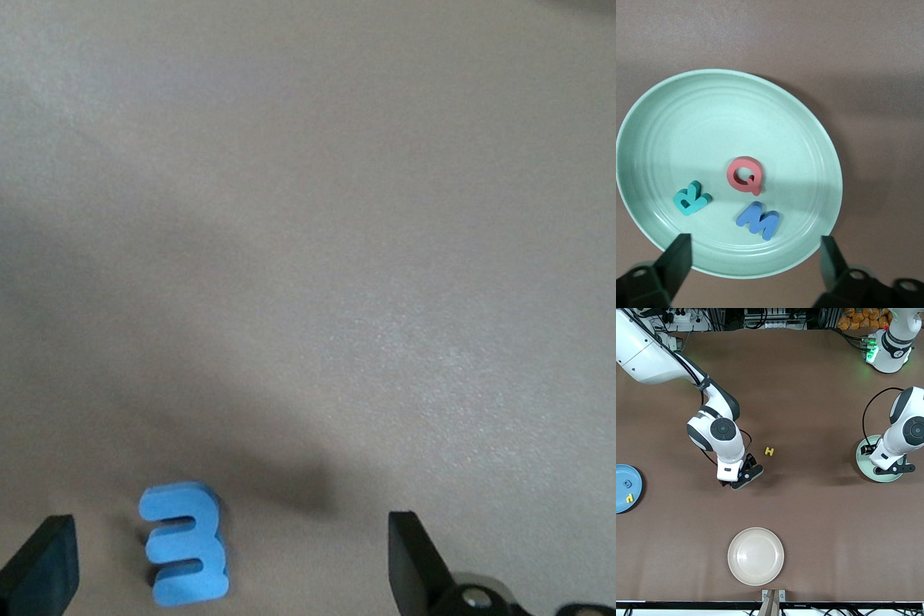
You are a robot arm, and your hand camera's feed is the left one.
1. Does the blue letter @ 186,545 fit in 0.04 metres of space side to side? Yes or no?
Yes
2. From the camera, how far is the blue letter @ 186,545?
165 millimetres, roughly.
